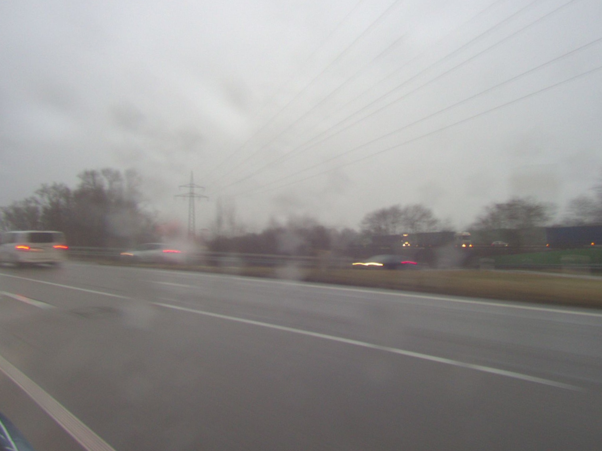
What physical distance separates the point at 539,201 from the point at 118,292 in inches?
433

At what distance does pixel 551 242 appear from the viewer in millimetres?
68839

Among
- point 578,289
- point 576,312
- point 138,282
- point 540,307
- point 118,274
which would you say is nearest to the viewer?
point 576,312

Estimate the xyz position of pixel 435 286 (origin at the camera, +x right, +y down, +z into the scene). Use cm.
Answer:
(367, 161, 1062)

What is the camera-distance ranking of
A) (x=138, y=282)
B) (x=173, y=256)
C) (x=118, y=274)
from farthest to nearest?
(x=173, y=256) → (x=118, y=274) → (x=138, y=282)

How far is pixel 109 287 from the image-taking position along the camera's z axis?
41.0 ft

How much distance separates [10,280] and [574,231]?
75.8 m

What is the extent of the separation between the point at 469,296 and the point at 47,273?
1856 centimetres

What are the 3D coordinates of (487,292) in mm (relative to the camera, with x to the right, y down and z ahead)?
(4374, 1516, 9101)

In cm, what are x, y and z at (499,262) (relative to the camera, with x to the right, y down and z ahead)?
(2728, 492, 5339)

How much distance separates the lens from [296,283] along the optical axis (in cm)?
1258

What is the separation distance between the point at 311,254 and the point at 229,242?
8369 mm

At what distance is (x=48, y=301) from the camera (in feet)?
32.0

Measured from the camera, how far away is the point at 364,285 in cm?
1118

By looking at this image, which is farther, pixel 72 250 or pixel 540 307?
pixel 72 250

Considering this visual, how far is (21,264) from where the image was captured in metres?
19.0

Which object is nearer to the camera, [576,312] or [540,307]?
[576,312]

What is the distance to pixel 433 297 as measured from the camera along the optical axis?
956 centimetres

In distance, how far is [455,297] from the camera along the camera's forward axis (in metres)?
9.12

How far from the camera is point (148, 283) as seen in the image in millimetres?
13270

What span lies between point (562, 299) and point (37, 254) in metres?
20.4

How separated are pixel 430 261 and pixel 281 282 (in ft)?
209
